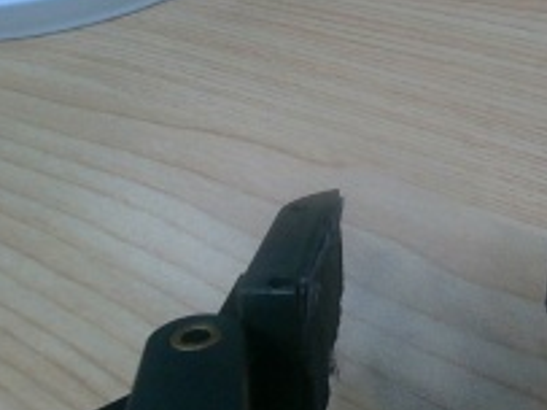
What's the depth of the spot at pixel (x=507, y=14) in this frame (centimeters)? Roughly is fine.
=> about 17 centimeters
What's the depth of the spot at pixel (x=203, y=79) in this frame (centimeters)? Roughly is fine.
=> about 18 centimeters
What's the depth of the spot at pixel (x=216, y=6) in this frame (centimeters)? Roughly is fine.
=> about 21 centimeters
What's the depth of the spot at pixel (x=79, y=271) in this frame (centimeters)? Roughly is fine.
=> about 15 centimeters
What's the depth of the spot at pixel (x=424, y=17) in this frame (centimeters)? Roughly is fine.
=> about 18 centimeters
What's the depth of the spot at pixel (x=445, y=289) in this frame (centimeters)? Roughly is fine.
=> about 12 centimeters
